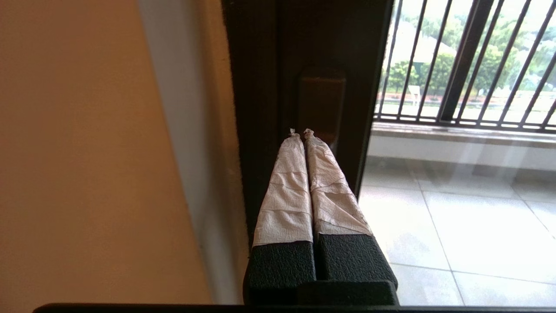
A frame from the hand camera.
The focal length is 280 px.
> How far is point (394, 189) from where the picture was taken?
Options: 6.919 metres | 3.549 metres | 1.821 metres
1.821 metres
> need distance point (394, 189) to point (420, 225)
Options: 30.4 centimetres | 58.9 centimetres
30.4 centimetres
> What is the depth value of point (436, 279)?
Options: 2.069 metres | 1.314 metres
1.314 metres
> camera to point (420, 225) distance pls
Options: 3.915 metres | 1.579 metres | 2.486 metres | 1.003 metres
1.579 metres
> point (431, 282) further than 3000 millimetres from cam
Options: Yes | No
No
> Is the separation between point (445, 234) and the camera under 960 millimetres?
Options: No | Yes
No
